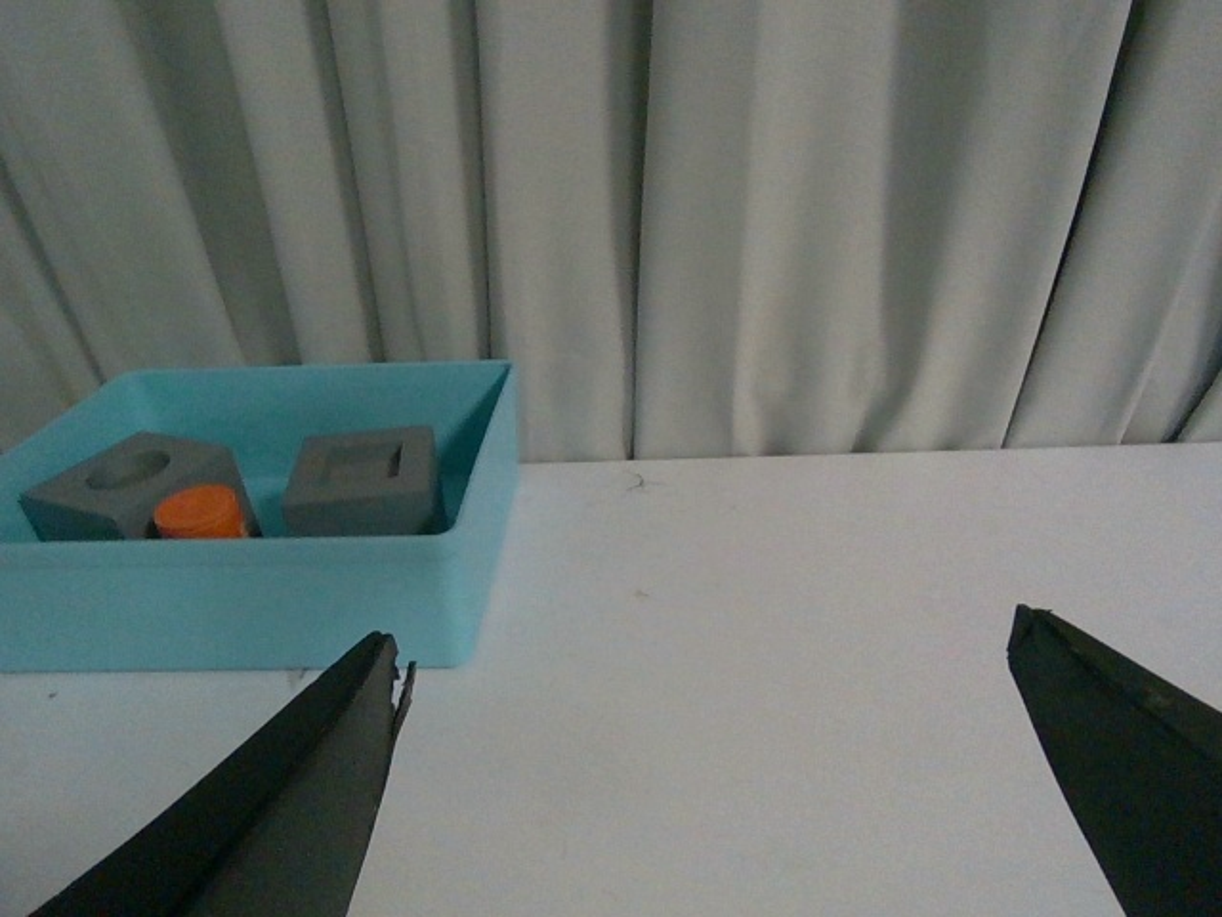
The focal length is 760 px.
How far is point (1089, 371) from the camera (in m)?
0.630
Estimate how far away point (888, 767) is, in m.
0.401
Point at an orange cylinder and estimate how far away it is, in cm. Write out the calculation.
Position in the image: (205, 511)
Endpoints: (155, 511), (241, 511)
Size in pixels = 241 − 155 = 86 px
True size ≈ 5.0 cm
Distance from the camera = focal length × true size ÷ size in pixels = 760 × 5.0 ÷ 86 = 44.2 cm
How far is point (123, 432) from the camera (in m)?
0.590
